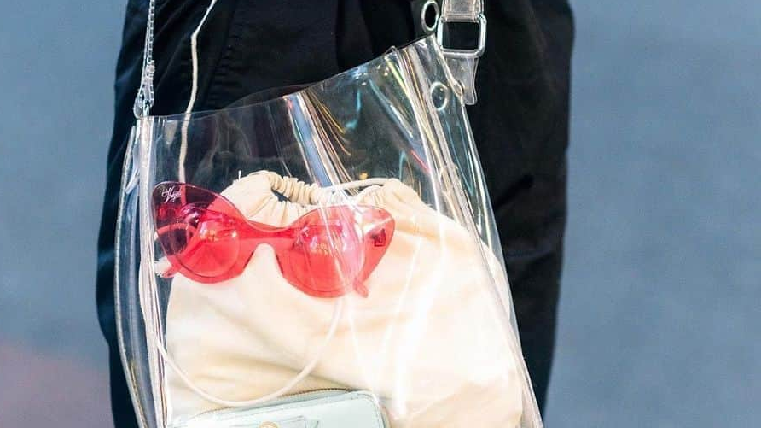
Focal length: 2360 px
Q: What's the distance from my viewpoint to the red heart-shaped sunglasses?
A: 1.42 metres
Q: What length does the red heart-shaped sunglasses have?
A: 0.14 metres
